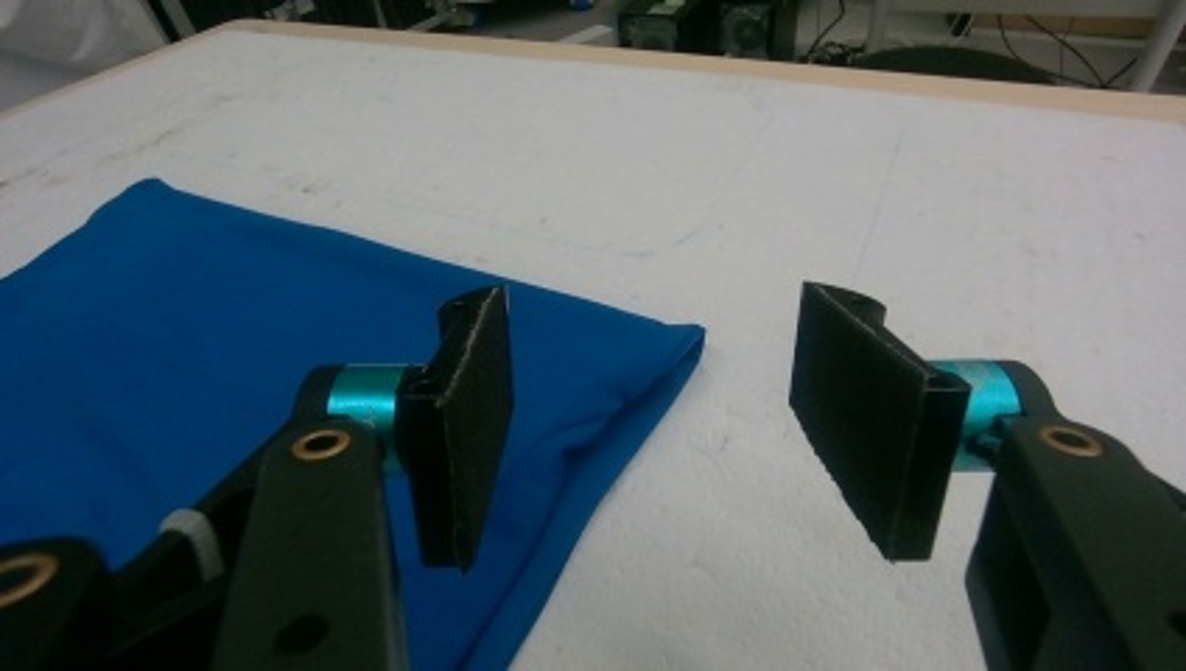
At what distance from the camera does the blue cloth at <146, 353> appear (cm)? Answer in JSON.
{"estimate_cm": 26.1}
